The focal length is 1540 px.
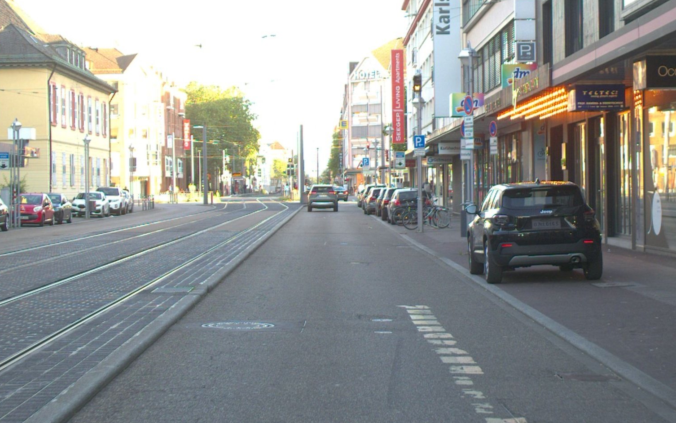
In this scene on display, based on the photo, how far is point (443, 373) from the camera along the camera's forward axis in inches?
498

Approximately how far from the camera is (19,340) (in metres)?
14.2

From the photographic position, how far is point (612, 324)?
16722 mm

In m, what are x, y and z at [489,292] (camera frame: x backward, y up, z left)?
(-22.10, -1.15, -2.17)

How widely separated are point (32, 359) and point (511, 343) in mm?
4800

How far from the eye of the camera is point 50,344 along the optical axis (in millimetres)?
14211

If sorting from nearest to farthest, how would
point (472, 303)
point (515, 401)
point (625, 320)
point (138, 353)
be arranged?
point (515, 401) < point (138, 353) < point (625, 320) < point (472, 303)

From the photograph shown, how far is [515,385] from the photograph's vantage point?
1201 centimetres

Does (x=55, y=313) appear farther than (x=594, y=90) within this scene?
No

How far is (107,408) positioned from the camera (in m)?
10.4

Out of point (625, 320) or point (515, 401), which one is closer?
point (515, 401)

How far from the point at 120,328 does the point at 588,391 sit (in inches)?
218

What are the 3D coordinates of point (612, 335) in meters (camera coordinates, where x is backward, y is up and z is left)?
(-15.70, -1.25, -2.79)

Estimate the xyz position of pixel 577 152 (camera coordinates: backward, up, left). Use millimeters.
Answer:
(-41404, 1571, -6457)

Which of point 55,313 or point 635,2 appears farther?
point 635,2

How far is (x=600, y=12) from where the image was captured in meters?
36.7

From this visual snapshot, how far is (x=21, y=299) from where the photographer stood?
1972 centimetres

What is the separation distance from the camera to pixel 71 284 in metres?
22.9

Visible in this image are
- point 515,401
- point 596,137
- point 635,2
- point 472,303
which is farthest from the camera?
point 596,137

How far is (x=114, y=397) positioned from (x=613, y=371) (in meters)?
4.49

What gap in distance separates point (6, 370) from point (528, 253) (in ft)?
40.2

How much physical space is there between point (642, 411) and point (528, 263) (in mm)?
12609

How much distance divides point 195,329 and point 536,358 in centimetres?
392
